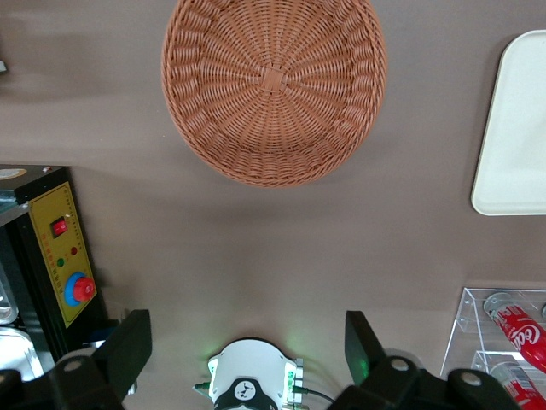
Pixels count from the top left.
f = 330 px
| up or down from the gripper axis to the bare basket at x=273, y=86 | up |
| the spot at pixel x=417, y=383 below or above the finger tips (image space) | below |
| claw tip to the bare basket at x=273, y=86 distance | 15.1 inches |
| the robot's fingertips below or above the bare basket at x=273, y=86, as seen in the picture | below |
